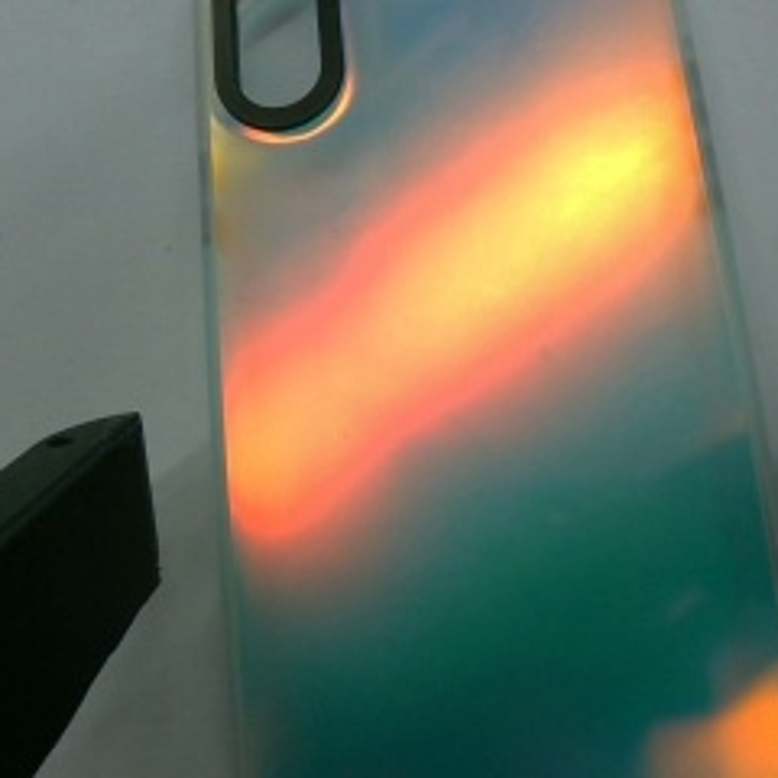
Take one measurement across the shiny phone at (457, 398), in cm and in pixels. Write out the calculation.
Real span ≈ 7.8 cm
Edges: (224, 417), (748, 375)
Span in the image = √((748 - 224)² + (417 - 375)²) = 526 px
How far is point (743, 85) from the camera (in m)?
0.115
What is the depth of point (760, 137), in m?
0.113
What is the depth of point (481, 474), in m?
0.092
